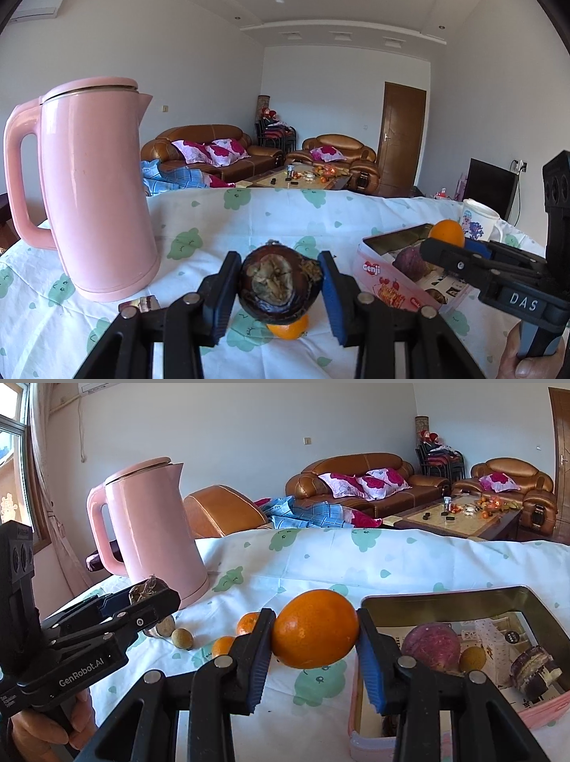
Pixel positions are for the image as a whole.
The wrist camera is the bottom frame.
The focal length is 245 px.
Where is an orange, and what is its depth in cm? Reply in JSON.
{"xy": [314, 627], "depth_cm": 9.5}
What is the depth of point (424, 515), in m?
1.585
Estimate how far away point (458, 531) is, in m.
1.276
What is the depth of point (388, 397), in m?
3.319
